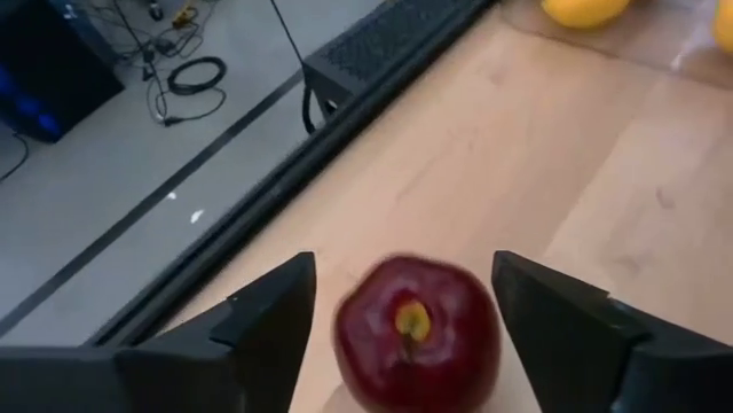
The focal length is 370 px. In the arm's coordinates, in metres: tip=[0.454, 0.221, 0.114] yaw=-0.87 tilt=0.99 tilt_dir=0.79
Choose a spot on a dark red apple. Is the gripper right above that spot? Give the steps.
Dark red apple: at (416, 320)
Going straight down, the gripper lands at: (410, 316)
Gap right in the picture: about 0.002 m
Gap up in the picture: about -0.001 m
Picture right, in the arm's axes = (cos(yaw), sin(yaw)) = (cos(-0.87), sin(-0.87)) = (0.645, -0.764)
Picture up, in the arm's axes = (-sin(yaw), cos(yaw)) = (0.764, 0.645)
Move = gap right * picture right + gap up * picture up = 0.002 * (0.645, -0.764) + (-0.001) * (0.764, 0.645) = (0.001, -0.002) m
New position = tip + move = (0.454, 0.221) + (0.001, -0.002) = (0.455, 0.219) m
Distance to move = sqrt(0.001^2 + (-0.002)^2) = 0.002 m
Lined up (within 0.02 m)? 0.002 < 0.02, so yes
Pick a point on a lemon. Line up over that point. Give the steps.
Lemon: at (584, 17)
Going straight down, the gripper lands at: (410, 316)
Gap right in the picture: about 0.156 m
Gap up in the picture: about 0.252 m
Picture right, in the arm's axes = (cos(yaw), sin(yaw)) = (cos(-0.87), sin(-0.87)) = (0.645, -0.764)
Picture up, in the arm's axes = (-sin(yaw), cos(yaw)) = (0.764, 0.645)
Move = gap right * picture right + gap up * picture up = 0.156 * (0.645, -0.764) + 0.252 * (0.764, 0.645) = (0.293, 0.043) m
New position = tip + move = (0.454, 0.221) + (0.293, 0.043) = (0.747, 0.264) m
Distance to move = sqrt(0.293^2 + 0.043^2) = 0.296 m
Lined up already (within 0.02 m)? 0.296 >= 0.02, so no
